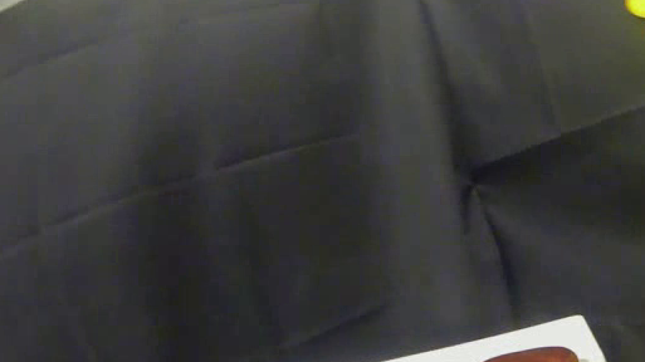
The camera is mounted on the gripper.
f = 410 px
Along the camera's viewing axis, point (231, 176) is 81.2 cm out.
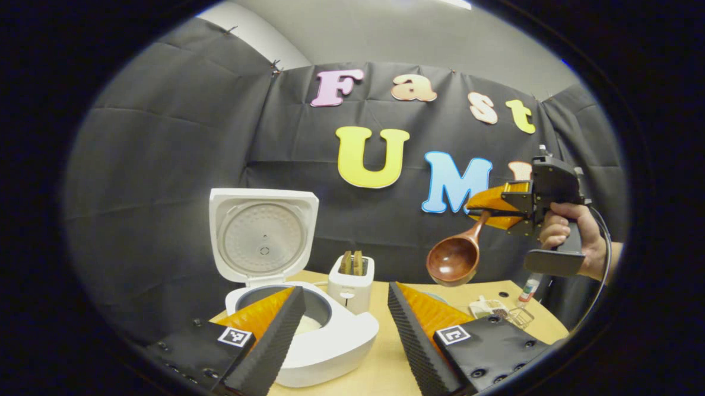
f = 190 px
Along the camera's viewing axis, point (283, 122) is 94.2 cm out.
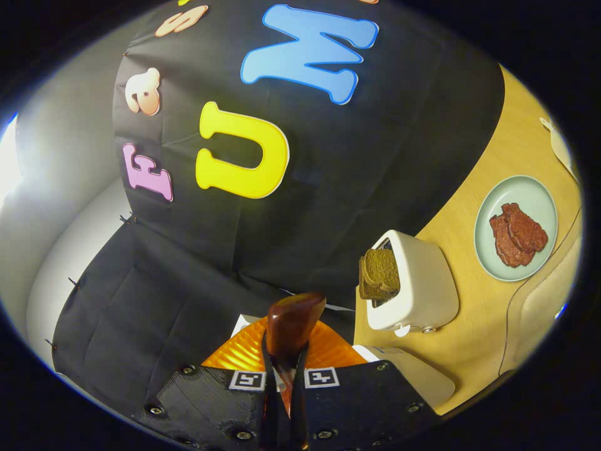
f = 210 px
Along the camera's viewing axis, point (387, 203) is 50.3 cm out.
